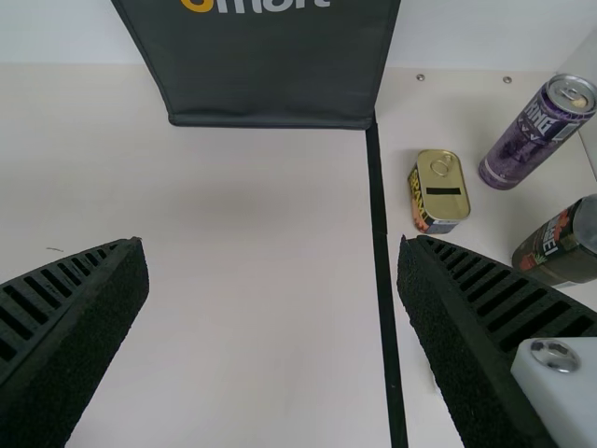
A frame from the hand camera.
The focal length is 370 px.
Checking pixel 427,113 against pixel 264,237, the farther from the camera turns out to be pixel 427,113.
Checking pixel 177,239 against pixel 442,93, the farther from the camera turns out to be pixel 442,93.
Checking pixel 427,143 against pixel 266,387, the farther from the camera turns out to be pixel 427,143.
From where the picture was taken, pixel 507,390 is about 6.1 centimetres away.
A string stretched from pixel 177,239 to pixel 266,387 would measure 20.9 centimetres.
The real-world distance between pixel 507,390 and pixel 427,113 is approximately 55.9 centimetres.
